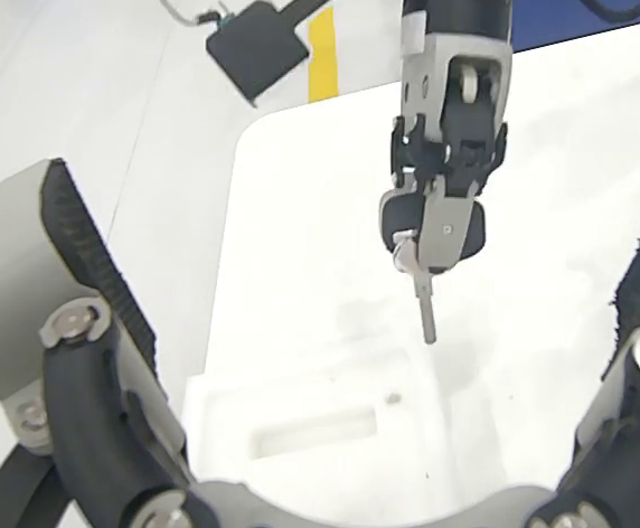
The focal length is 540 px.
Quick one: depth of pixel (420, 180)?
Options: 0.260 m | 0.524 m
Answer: 0.260 m
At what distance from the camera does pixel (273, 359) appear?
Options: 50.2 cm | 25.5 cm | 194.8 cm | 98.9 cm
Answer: 50.2 cm
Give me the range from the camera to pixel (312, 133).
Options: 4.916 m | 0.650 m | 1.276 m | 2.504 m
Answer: 0.650 m
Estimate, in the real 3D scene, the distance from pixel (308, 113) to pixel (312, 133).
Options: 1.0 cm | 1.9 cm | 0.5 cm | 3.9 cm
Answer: 3.9 cm
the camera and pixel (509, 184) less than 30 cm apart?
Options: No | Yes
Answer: No
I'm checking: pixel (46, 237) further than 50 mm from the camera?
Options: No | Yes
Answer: Yes
